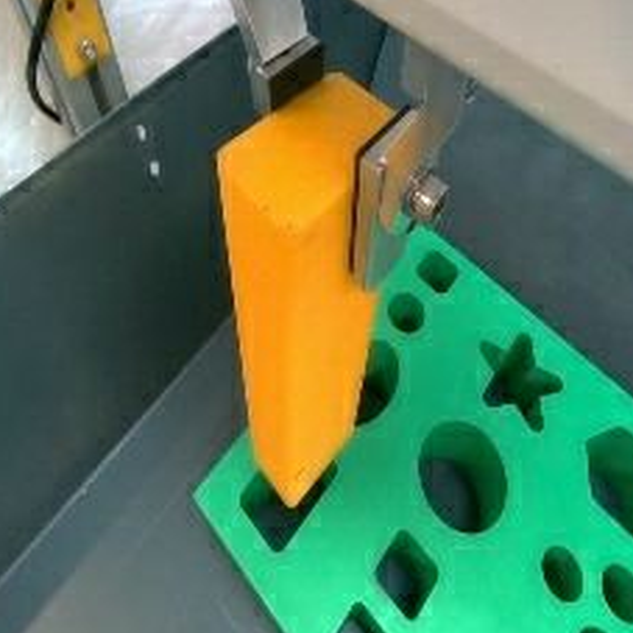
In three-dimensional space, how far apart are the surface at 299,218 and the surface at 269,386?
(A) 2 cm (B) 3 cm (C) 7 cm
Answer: C
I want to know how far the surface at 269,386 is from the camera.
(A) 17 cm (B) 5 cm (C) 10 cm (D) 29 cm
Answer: A
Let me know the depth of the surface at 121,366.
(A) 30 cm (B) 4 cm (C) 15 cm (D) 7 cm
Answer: A
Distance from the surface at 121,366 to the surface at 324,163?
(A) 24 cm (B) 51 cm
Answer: A
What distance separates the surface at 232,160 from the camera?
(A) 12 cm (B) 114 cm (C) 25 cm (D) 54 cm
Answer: A
